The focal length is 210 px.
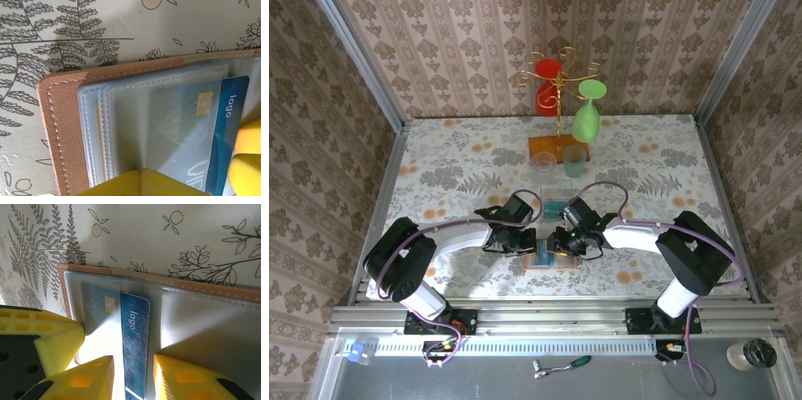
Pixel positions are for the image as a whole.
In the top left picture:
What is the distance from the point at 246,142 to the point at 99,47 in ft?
0.318

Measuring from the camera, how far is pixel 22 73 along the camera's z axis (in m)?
0.070

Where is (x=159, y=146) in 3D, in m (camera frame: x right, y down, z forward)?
(0.013, 0.021, 0.093)

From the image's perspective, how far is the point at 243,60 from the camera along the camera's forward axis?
10.2 centimetres

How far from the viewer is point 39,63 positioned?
7.1cm

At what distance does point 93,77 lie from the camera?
0.250 ft

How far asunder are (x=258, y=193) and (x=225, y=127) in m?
0.034

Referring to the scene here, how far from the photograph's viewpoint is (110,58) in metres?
0.081

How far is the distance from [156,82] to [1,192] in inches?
2.88

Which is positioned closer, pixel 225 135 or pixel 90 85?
pixel 90 85

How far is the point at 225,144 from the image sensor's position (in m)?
0.111

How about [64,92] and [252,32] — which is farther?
[252,32]

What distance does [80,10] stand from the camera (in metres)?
0.071

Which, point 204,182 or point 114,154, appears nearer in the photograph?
point 114,154

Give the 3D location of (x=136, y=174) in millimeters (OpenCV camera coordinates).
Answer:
(3, 30, 84)

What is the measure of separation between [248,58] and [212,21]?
2.8cm

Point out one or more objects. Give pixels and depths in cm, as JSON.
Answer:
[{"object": "wallet", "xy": [65, 118], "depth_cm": 7.7}]

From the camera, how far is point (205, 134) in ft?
0.336
